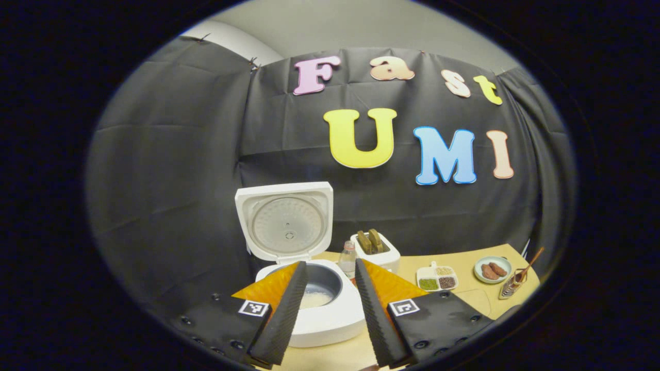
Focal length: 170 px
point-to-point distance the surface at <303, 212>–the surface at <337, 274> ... 8.8 inches
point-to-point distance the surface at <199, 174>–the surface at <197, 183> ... 2.0 inches
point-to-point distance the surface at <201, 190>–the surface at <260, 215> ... 20.0 inches
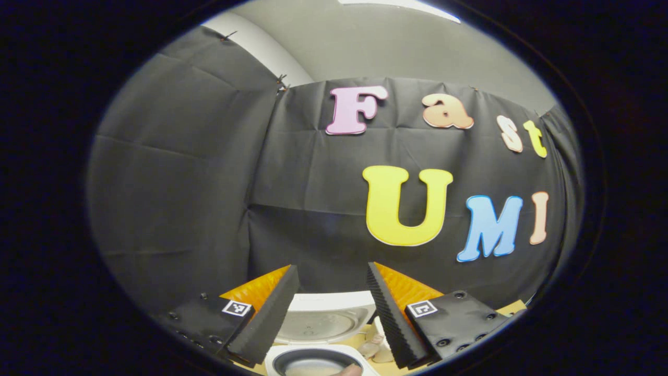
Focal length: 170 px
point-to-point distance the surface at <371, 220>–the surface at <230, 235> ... 24.1 inches
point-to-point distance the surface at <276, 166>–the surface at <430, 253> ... 31.8 inches
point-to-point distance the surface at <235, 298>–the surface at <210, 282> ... 27.9 inches
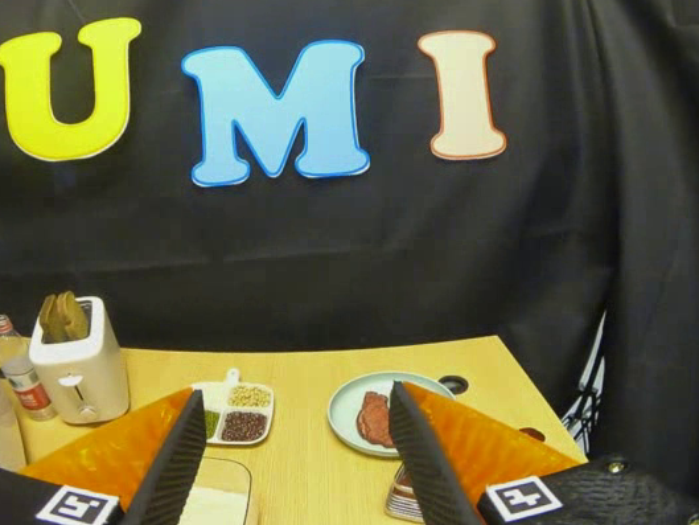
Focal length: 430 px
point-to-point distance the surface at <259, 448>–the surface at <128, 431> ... 20.6 inches
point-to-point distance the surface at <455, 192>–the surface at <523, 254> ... 9.1 inches
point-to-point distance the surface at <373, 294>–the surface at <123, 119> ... 24.7 inches
